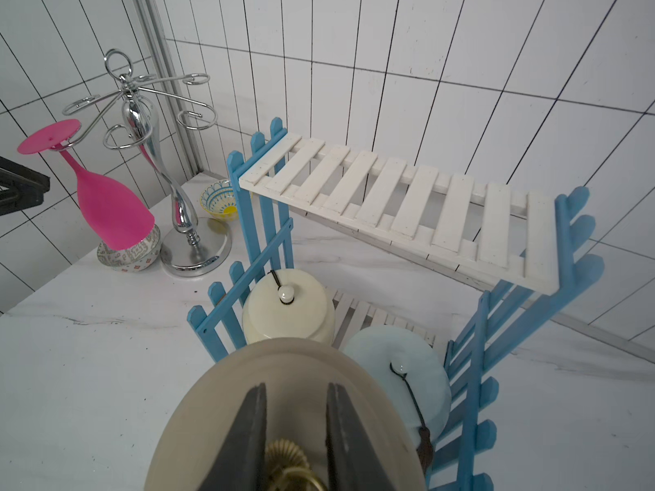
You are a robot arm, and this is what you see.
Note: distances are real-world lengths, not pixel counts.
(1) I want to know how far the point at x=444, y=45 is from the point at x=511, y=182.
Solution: It comes to 8.3 inches.
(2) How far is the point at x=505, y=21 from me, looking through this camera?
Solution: Approximately 13.6 inches.
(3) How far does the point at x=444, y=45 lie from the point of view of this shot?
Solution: I'd say 15.1 inches.
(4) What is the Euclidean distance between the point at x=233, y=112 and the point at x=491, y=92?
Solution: Roughly 19.8 inches in a straight line.
